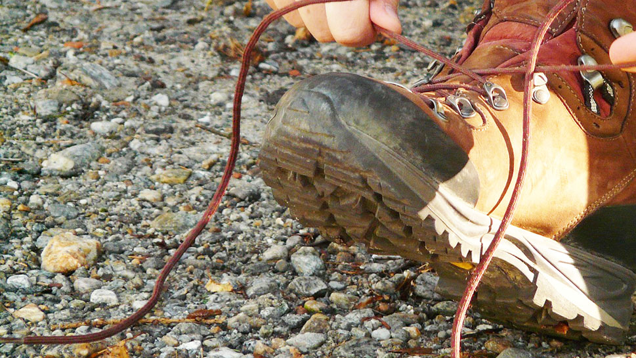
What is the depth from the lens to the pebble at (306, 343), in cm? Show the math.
Opposite edges: (289, 345), (324, 333)
True size across the view ≈ 2.1 cm
Apparent size = √((324 − 289)² + (345 − 333)²) = 37 px
Focal length ≈ 5740 px
Depth = focal length × true size / apparent size = 5740 × 2.1 / 37 = 325.8 cm
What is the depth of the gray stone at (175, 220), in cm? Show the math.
Opposite edges: (151, 222), (197, 222)
True size across the view ≈ 2.7 cm
Apparent size = 197 − 151 = 46 px
Depth = focal length × true size / apparent size = 5740 × 2.7 / 46 = 336.9 cm
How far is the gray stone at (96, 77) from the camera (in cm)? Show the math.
Opposite edges: (78, 68), (118, 79)
True size across the view ≈ 2.5 cm
Apparent size = √((118 − 78)² + (79 − 68)²) = 41 px
Depth = focal length × true size / apparent size = 5740 × 2.5 / 41 = 350.0 cm
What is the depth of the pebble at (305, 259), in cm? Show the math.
Opposite edges: (290, 262), (323, 262)
True size across the view ≈ 1.9 cm
Apparent size = 323 − 290 = 33 px
Depth = focal length × true size / apparent size = 5740 × 1.9 / 33 = 330.5 cm
